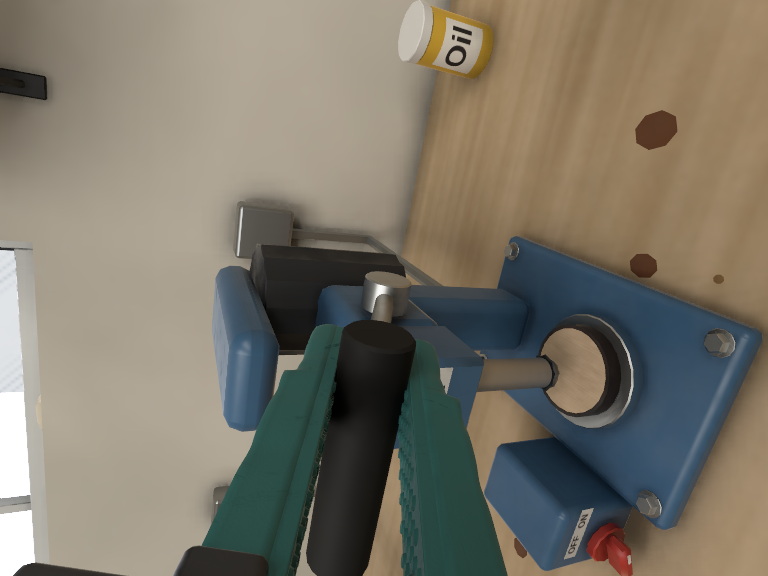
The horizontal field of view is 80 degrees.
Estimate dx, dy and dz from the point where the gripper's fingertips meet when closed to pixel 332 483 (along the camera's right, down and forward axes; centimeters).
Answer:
(-1.1, 3.5, -2.7)

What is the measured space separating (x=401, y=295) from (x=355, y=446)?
0.566 feet

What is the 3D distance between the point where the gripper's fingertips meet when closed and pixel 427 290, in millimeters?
238

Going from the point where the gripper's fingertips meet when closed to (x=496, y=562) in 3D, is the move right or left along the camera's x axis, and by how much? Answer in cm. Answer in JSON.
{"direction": "right", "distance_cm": 2.3}

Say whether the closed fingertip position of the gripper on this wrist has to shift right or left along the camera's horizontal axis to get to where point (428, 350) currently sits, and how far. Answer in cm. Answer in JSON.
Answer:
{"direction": "right", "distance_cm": 1.9}

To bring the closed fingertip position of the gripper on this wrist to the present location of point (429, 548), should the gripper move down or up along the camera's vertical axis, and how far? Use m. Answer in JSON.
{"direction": "down", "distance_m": 0.021}

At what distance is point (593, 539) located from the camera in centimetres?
32.5

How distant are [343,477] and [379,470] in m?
0.011

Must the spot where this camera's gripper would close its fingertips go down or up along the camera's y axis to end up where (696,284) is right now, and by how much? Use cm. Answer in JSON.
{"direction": "up", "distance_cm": 2.6}

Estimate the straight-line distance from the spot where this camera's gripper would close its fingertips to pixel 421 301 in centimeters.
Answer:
21.1

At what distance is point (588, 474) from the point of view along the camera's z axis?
357mm

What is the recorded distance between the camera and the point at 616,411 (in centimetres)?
32.8

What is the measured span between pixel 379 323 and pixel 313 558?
81 mm

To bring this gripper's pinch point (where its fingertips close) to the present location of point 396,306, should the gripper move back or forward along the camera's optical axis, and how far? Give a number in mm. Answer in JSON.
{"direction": "forward", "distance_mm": 134}

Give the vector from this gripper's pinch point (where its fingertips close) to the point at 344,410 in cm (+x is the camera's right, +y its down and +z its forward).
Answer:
(-0.7, 1.1, -3.5)

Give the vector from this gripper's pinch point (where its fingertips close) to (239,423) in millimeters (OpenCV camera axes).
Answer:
(-85, 60, 116)

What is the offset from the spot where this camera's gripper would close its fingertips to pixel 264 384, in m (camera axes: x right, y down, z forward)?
(-0.068, 0.035, 0.113)

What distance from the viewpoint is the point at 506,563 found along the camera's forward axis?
1.543 feet

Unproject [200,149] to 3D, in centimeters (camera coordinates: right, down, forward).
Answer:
(-22.5, -16.9, 56.3)

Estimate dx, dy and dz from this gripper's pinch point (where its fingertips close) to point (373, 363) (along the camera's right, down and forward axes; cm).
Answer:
(0.1, -0.3, -4.2)
